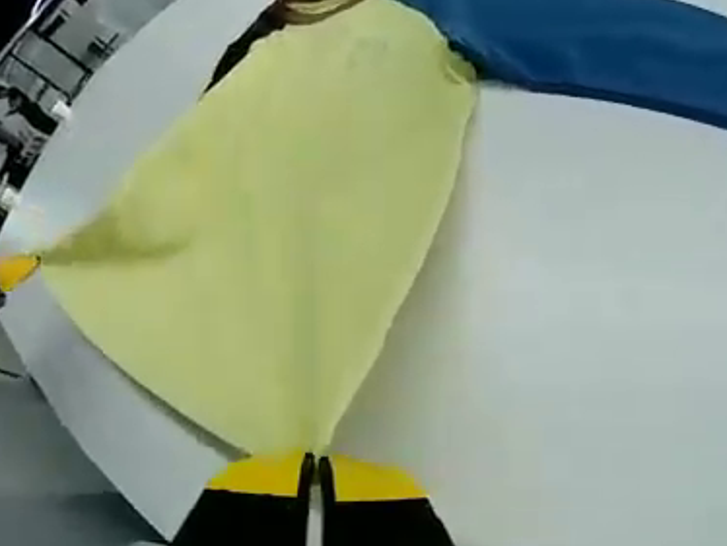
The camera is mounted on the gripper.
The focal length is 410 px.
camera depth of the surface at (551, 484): 12.1 centimetres
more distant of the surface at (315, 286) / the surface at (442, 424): the surface at (315, 286)
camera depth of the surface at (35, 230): 67.3 centimetres
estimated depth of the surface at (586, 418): 12.6 centimetres
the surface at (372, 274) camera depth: 18.9 centimetres
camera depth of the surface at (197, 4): 79.4 centimetres
